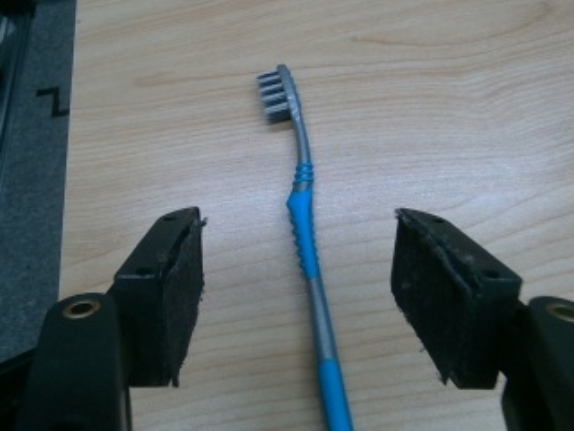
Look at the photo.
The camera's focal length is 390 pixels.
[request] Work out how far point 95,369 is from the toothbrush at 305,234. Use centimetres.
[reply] Estimated: 11.1 centimetres.
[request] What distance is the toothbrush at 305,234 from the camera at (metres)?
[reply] Roughly 0.158 metres.
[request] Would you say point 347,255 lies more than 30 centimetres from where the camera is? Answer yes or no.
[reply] No.
